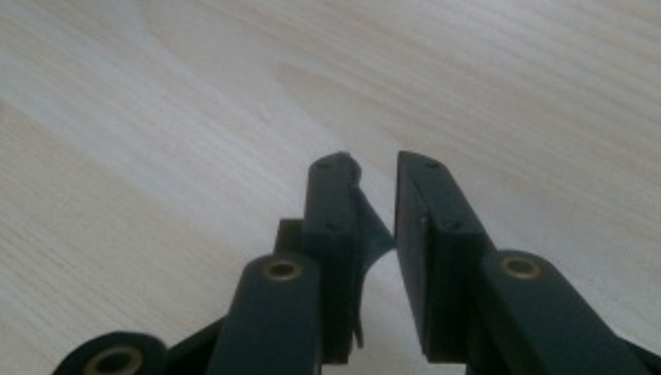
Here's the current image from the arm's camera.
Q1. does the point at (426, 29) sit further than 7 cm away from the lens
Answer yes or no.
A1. Yes

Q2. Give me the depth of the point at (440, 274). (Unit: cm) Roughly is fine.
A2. About 8 cm.

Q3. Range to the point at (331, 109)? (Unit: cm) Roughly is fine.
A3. Roughly 17 cm from the viewpoint.

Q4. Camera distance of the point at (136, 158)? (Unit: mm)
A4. 165 mm from the camera.

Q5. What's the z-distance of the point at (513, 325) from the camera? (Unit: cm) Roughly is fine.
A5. Maybe 6 cm.

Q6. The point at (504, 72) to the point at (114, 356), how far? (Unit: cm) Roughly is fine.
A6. Looks like 16 cm.

